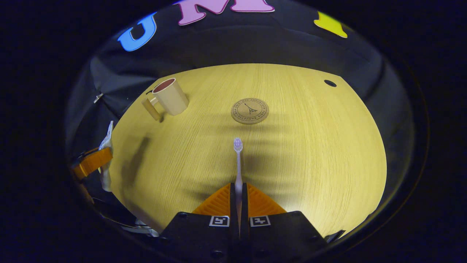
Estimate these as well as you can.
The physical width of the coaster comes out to 0.09 m.
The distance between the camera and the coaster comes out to 0.27 m.
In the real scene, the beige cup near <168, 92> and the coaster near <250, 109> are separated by 0.21 m, point to point.
